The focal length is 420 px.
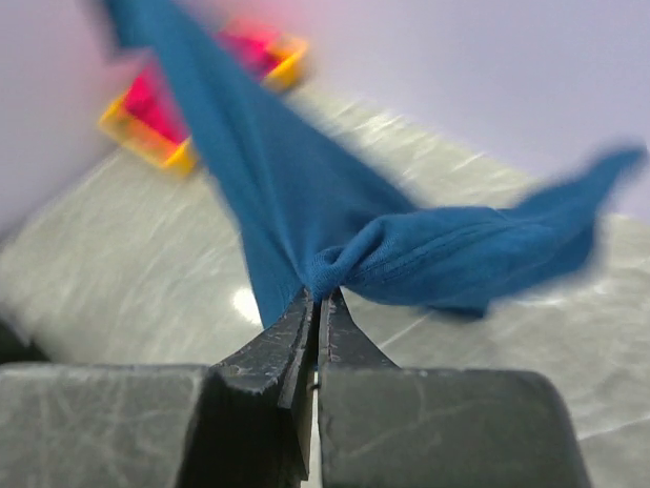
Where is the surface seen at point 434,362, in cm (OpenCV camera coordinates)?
(14.6, 15.7, 54.3)

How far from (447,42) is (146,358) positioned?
2.193ft

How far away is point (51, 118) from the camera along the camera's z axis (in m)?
0.798

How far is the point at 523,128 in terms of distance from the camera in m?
0.659

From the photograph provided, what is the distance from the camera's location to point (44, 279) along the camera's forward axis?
28.46 inches

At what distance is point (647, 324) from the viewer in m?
0.522

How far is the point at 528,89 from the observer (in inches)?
23.81

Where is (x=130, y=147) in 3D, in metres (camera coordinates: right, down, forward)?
(-0.402, -0.200, 0.862)

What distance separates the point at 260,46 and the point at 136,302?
570mm

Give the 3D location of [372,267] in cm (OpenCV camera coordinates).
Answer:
(1.8, 0.9, 15.2)

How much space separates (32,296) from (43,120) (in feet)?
1.103

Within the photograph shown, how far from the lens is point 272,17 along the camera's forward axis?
90.8 cm

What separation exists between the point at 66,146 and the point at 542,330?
924 mm

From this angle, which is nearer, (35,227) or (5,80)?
(5,80)

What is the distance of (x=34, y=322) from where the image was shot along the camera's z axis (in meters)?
0.681

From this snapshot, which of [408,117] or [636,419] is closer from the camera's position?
[636,419]

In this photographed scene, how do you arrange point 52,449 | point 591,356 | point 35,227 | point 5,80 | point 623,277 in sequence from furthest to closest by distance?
point 35,227 → point 5,80 → point 623,277 → point 591,356 → point 52,449

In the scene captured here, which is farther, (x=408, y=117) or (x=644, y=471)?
(x=408, y=117)

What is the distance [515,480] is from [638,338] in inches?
24.94

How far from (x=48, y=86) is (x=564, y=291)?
37.05 inches

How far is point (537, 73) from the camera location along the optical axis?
57.6 centimetres

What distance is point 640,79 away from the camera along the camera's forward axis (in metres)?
0.492

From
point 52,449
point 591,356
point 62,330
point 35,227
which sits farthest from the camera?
point 35,227
